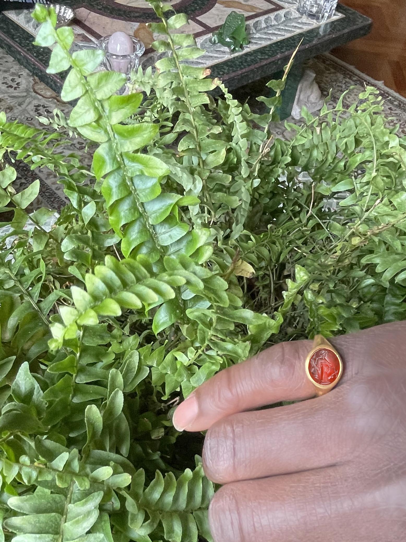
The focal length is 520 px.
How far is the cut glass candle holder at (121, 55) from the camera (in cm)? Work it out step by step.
Edge pixels: (99, 48), (144, 48)
True span: about 14.8 cm
Span in the image = 144 - 99 = 45 px
Distance from the camera = focal length * true span / span in the image = 520 * 14.8 / 45 = 171.0 cm
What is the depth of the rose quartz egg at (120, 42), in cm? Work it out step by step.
Edge pixels: (107, 45), (134, 45)
True span: about 8.8 cm
Span in the image = 134 - 107 = 27 px
Distance from the camera = focal length * true span / span in the image = 520 * 8.8 / 27 = 169.5 cm
